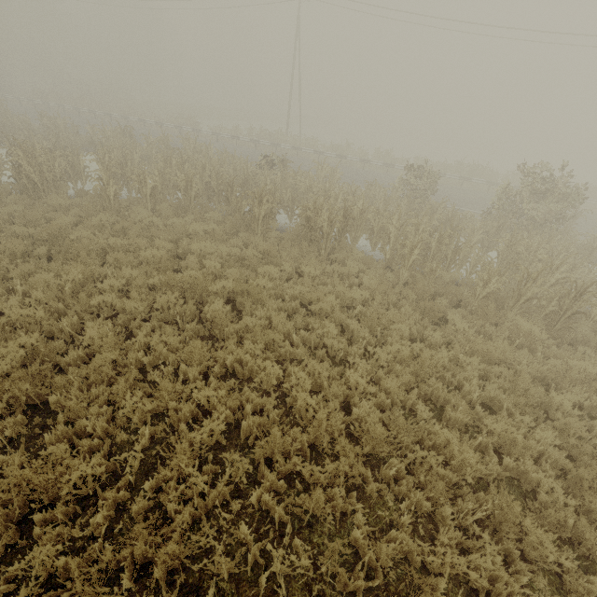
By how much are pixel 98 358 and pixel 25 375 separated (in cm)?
94

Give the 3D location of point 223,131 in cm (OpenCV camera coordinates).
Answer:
(-741, -1643, 2945)

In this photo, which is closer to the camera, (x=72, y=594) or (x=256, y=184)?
(x=72, y=594)

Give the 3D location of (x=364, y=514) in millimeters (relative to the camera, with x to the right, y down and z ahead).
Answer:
(898, 2947, 4074)

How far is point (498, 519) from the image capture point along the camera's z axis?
13.3 ft

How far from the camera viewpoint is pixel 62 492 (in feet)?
11.5

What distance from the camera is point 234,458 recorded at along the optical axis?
160 inches

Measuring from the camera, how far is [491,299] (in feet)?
26.5

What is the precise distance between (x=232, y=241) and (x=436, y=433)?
7.83 metres

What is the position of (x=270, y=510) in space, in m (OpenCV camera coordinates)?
(-0.38, 2.81, 3.96)

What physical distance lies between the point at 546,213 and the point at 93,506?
1642 centimetres

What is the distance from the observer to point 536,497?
4.54 meters

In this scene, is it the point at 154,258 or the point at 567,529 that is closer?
the point at 567,529

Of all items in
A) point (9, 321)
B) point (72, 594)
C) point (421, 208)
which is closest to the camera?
point (72, 594)

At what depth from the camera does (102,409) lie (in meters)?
4.53

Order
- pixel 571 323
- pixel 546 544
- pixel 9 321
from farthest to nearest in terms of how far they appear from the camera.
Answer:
1. pixel 571 323
2. pixel 9 321
3. pixel 546 544

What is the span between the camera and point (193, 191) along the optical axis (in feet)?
38.9

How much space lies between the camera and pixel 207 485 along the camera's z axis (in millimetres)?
3871

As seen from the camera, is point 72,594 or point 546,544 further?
point 546,544

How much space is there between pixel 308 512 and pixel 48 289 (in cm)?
679
